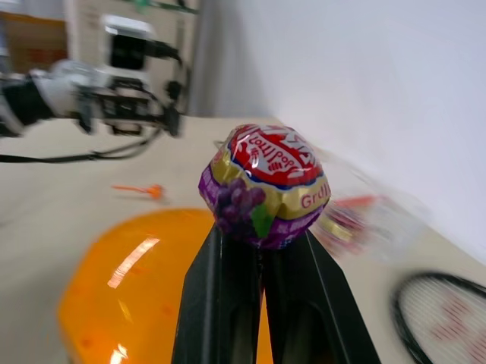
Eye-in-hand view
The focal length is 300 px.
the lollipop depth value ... 2.4 inches
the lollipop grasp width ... 1.1 inches
